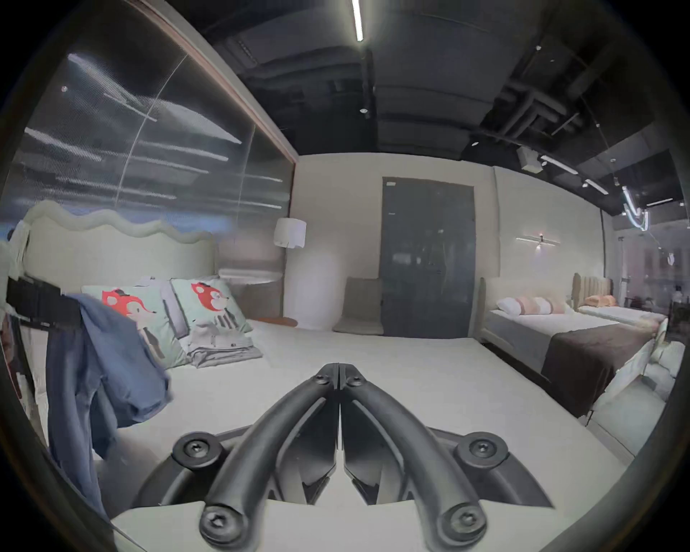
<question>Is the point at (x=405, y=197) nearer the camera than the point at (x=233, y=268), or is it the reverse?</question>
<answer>the point at (x=233, y=268)</answer>
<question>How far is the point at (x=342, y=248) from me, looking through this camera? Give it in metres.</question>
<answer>2.83 metres</answer>
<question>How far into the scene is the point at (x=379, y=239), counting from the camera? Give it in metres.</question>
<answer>2.76 metres</answer>
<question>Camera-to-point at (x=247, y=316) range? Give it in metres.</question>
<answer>2.02 metres</answer>
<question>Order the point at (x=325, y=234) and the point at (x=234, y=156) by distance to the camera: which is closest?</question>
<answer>the point at (x=234, y=156)</answer>
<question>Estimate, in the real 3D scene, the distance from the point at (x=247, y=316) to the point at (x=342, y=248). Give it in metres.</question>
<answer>1.54 metres</answer>
